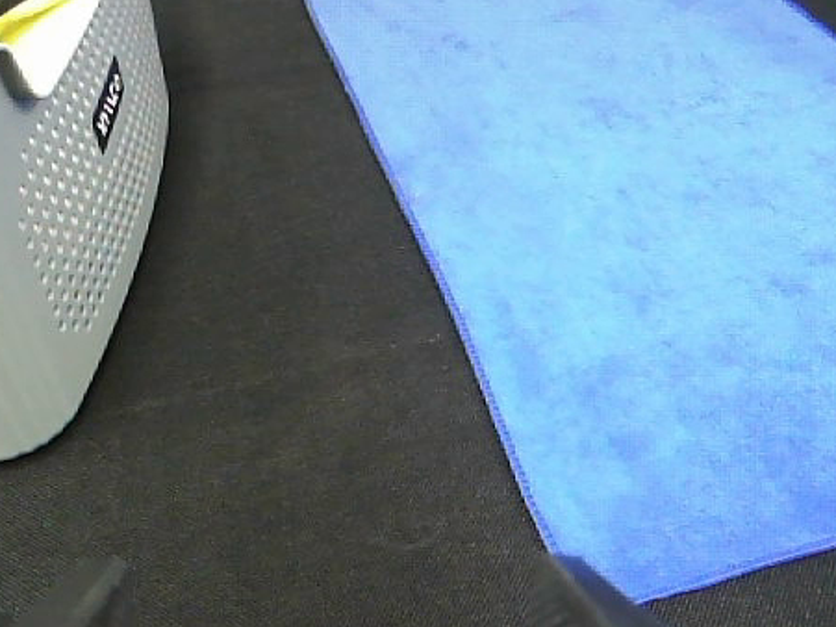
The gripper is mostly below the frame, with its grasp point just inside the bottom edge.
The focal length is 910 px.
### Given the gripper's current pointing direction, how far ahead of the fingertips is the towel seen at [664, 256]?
Estimated 15.5 in.

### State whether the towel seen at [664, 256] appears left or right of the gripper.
Right, I think.

